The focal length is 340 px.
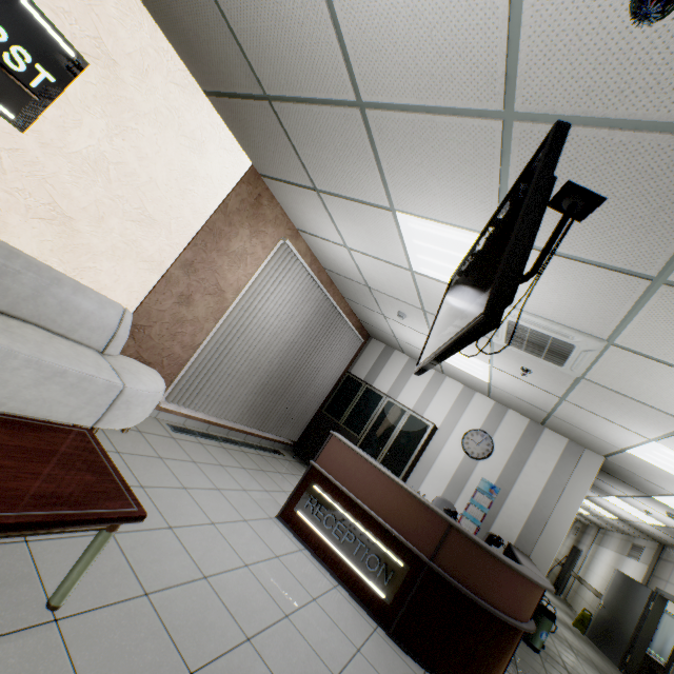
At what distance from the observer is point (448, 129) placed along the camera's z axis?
2068mm

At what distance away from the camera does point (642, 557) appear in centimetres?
989

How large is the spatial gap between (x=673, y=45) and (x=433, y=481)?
21.9 ft

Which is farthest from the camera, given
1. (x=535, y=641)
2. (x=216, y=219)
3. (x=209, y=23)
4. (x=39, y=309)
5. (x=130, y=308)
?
(x=535, y=641)

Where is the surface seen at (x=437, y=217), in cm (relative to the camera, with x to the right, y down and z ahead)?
(85, -101, 286)

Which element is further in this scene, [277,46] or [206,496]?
[206,496]

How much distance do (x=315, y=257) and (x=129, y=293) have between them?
9.45 ft

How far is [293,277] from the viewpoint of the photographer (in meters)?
5.22

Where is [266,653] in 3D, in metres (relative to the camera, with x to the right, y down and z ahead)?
(-0.44, 2.00, 2.13)

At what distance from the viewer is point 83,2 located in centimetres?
251

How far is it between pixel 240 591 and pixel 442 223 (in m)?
3.32

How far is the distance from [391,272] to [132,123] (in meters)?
3.07

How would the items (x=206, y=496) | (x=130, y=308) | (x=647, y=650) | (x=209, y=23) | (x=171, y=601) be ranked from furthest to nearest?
(x=647, y=650) > (x=130, y=308) > (x=206, y=496) > (x=209, y=23) > (x=171, y=601)

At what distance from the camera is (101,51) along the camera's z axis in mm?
2684

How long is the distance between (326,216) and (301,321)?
2255 mm

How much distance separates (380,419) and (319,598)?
13.3ft

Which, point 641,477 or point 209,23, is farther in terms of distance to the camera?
point 641,477

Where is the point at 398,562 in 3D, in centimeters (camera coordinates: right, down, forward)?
(62, 226, 337)

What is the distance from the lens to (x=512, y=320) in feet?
11.5

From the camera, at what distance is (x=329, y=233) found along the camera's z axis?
4.46 metres

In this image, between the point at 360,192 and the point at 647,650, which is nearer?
the point at 360,192

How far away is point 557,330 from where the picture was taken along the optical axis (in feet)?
10.5

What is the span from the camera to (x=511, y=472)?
620cm
